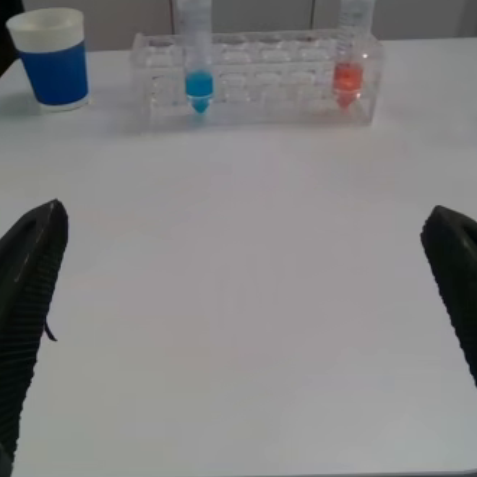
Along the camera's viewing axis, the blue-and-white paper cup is 49cm out.
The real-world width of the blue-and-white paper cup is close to 6cm.
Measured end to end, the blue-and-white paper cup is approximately 11cm.
